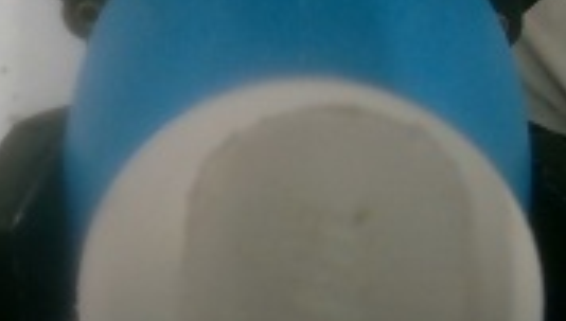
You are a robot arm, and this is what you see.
Q1. Checking: how far is the point at (122, 195) from my camera right now (millimeters)?
A1. 67

Q2. distance camera the point at (100, 236)
In millimeters, please.
A2. 68

Q3. please estimate depth for the point at (128, 303)
In millimeters, please.
A3. 66

